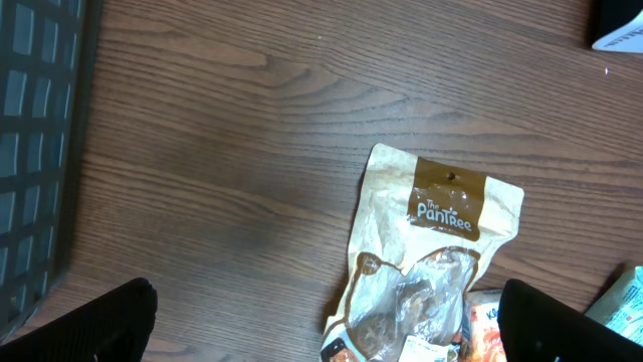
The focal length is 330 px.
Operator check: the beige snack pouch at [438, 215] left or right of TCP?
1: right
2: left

1

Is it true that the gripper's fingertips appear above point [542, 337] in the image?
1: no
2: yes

2

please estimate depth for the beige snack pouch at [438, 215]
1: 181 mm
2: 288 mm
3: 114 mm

2

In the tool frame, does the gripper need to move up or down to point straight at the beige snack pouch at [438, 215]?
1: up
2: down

2

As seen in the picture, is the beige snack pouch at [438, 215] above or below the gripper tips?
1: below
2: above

2

